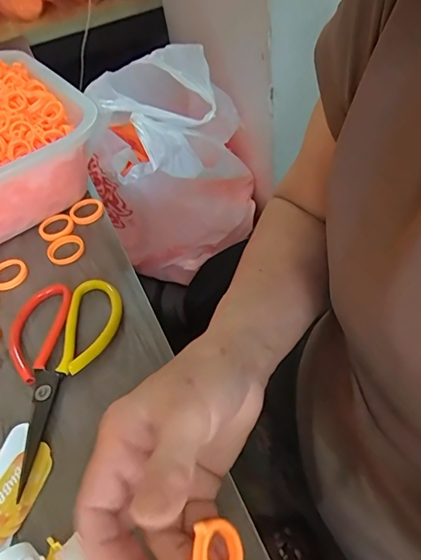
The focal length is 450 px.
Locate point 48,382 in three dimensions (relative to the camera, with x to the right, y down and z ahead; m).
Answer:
(-0.120, 0.077, 0.334)

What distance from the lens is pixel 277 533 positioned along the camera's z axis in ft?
1.48

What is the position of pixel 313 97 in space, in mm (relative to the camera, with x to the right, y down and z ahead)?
(147, -260, 640)

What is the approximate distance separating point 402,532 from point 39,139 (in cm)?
45.0

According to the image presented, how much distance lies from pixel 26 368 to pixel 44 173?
0.18 meters

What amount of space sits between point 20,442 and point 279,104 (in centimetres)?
53.7

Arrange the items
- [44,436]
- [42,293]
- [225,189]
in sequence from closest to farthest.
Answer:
[44,436]
[42,293]
[225,189]

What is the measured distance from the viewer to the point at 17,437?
312 millimetres

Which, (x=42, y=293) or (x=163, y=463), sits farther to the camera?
(x=42, y=293)

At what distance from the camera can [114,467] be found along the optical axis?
207 mm

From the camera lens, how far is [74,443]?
1.014 ft

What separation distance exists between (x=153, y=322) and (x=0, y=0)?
2.786 feet

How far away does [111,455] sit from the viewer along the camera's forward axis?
0.688ft

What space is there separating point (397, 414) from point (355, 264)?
0.08 meters

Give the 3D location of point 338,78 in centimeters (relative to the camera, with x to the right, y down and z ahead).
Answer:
(7.3, -11.6, 25.7)

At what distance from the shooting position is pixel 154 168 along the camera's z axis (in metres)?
0.49

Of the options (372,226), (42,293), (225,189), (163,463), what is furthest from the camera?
(225,189)

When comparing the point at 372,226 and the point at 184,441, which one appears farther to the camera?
the point at 372,226

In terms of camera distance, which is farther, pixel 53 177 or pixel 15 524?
pixel 53 177

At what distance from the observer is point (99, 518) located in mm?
198

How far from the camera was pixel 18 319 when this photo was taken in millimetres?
376

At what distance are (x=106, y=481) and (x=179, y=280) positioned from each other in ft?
1.78

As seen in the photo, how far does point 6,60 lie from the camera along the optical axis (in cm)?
51.0
